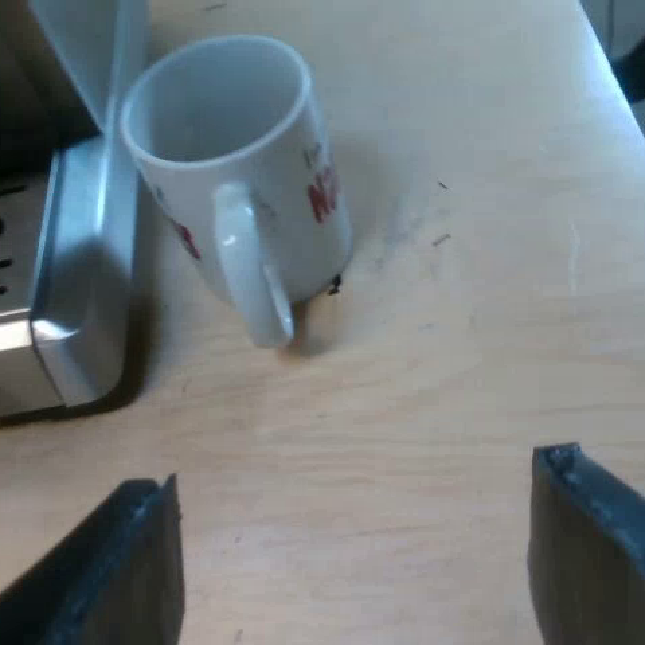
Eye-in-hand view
the white ceramic mug major axis length (inches): 4.9
width across the white ceramic mug (inches): 3.0
sensor-to-white ceramic mug distance (inches): 12.5
